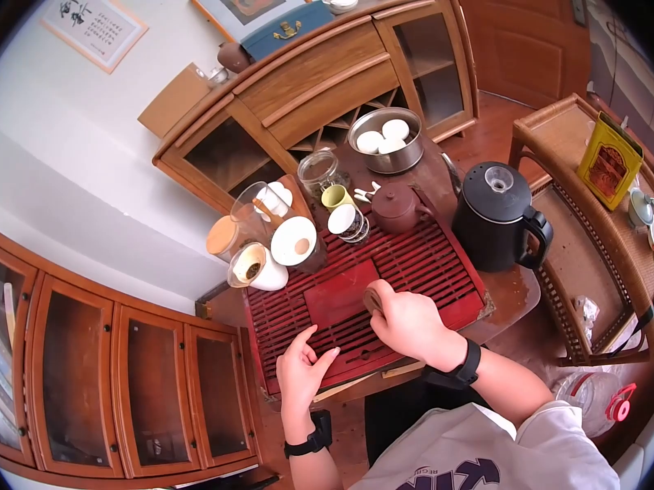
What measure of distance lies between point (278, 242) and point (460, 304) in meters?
0.308

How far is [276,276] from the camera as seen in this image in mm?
440

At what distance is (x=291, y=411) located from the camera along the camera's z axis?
1.030 feet

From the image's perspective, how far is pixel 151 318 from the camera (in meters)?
0.857

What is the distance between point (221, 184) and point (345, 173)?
786mm

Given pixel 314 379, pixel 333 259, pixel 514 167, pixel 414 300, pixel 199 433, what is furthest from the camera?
pixel 199 433

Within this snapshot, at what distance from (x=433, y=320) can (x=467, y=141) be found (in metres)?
1.386

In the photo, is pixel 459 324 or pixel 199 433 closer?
pixel 459 324

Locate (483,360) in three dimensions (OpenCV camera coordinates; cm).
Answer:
(19.2, 13.5, 23.6)

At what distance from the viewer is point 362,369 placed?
0.354m

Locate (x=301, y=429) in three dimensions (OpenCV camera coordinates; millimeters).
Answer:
(-38, 276, 302)

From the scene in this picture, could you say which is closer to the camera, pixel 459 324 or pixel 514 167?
pixel 459 324

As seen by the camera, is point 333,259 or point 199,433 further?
point 199,433

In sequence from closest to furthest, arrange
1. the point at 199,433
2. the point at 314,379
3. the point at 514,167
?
the point at 314,379 → the point at 514,167 → the point at 199,433

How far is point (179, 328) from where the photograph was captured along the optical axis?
37.78 inches

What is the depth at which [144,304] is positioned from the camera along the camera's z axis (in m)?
0.845

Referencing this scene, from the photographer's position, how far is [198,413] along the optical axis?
31.98 inches

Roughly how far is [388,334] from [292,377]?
161mm

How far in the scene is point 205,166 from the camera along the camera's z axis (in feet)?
3.887

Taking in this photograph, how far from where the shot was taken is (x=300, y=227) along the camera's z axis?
41.5 cm

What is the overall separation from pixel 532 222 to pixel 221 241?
0.580 metres

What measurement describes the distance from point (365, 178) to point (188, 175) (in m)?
0.770

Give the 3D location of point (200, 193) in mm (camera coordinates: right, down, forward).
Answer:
(-567, -242, 1016)
